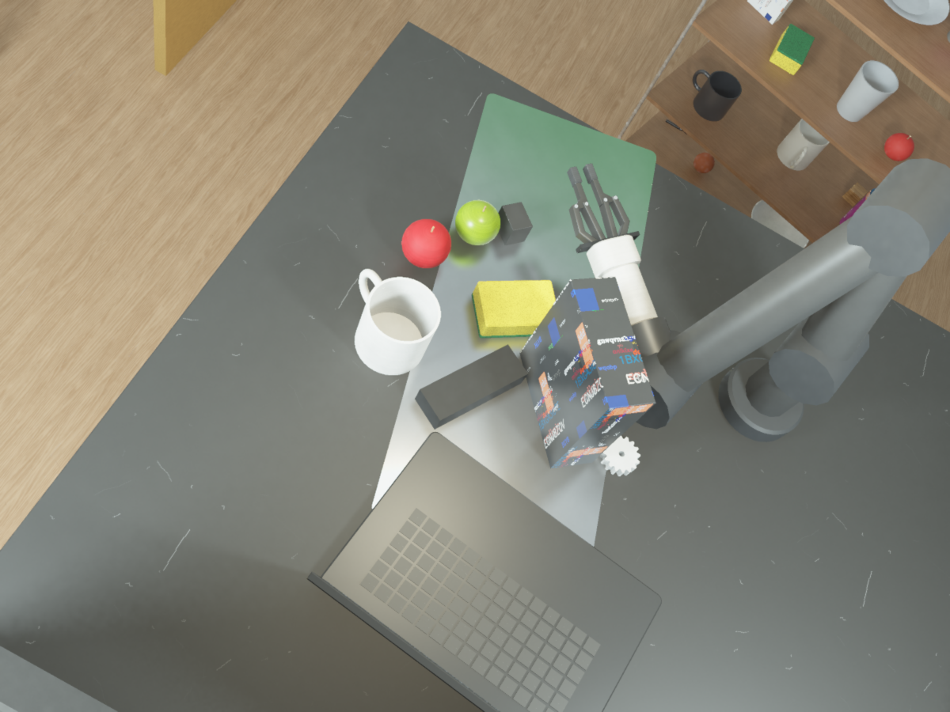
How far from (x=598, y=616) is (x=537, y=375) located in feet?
0.98

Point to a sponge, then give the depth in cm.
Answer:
(511, 307), 129.4 cm

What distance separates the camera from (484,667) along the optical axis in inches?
43.63

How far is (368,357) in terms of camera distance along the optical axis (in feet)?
4.02

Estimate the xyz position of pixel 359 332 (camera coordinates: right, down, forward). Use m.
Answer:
(-0.140, -0.028, 1.222)

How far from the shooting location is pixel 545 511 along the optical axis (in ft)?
3.97

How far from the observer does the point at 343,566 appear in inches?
43.94

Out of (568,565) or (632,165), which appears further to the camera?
(632,165)

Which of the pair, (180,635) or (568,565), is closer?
(180,635)

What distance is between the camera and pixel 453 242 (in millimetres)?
1357

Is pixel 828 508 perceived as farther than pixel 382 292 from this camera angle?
Yes

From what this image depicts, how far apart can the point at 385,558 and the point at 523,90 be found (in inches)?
29.60

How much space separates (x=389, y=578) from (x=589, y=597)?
0.778ft

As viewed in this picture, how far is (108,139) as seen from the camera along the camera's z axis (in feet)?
7.74

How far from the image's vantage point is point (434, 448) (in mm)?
1207

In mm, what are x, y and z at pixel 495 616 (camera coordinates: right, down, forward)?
(24, 294, 1136)

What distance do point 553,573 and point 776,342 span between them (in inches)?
19.69

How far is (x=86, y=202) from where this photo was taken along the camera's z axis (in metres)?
2.27
